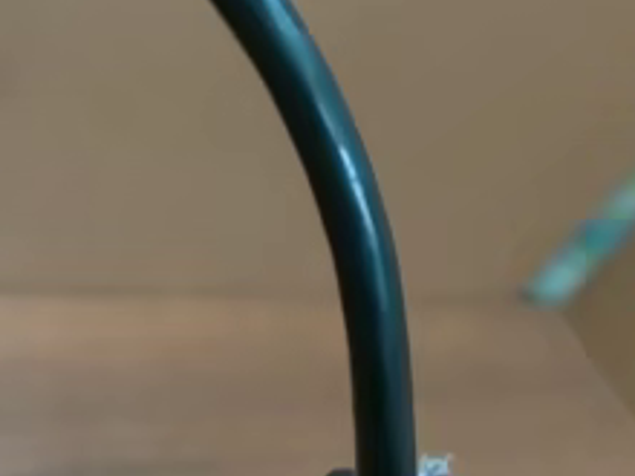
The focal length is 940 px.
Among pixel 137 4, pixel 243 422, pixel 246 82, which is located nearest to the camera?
pixel 137 4

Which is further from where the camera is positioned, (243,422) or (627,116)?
(627,116)

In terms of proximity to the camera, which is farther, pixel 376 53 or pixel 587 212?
pixel 587 212

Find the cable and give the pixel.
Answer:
(316,154)

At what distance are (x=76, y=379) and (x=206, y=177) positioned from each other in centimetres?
17.6

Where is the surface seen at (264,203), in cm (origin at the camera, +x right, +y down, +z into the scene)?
(-4.2, -3.0, 79.1)

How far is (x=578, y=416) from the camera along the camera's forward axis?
39.27 inches

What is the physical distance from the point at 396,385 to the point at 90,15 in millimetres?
544

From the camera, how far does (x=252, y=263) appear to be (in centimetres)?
84.1

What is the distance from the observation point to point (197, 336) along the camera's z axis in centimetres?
79.7

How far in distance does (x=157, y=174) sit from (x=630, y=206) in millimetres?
598

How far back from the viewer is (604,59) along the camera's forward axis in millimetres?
842

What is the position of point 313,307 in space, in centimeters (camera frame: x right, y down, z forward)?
(-0.2, 6.5, 90.1)

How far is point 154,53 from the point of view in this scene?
2.071 ft

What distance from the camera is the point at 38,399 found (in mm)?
673

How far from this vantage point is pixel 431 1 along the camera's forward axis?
69.5 cm

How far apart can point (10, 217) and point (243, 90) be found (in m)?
0.187

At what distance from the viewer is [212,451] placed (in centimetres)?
71.4
